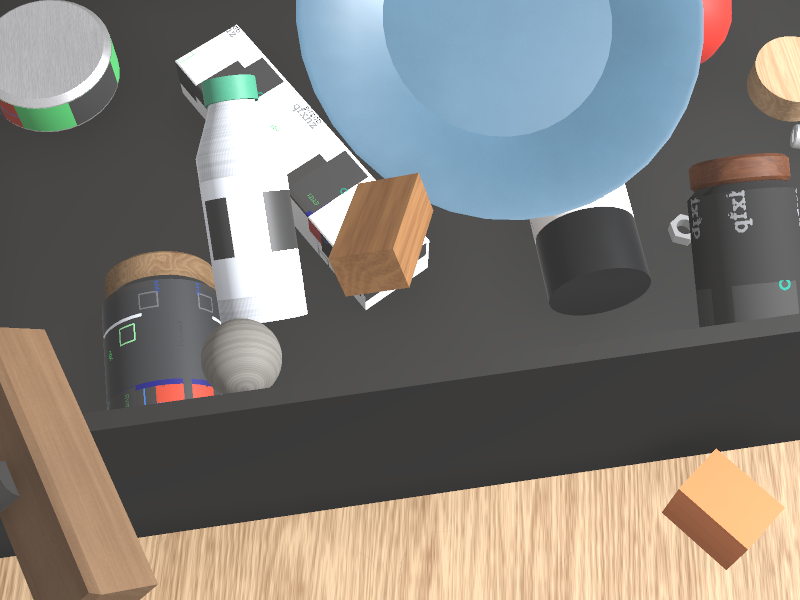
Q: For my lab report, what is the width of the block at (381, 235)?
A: About 4.1 centimetres.
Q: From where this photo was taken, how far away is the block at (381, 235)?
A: About 59.9 centimetres.
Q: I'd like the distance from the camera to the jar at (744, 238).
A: About 67.4 centimetres.
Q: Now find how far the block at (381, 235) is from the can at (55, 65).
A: About 29.2 centimetres.
